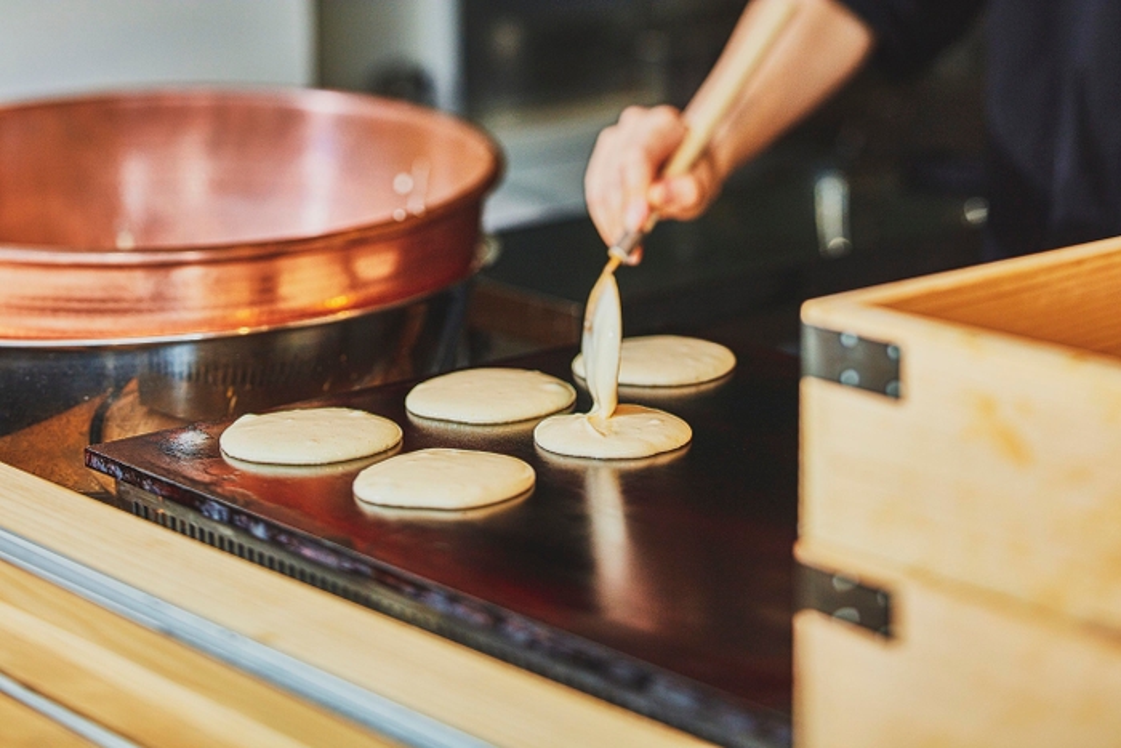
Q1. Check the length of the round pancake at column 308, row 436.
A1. Best guess, 4.0 inches.

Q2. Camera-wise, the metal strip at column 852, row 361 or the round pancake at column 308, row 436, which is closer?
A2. The metal strip is closer to the camera.

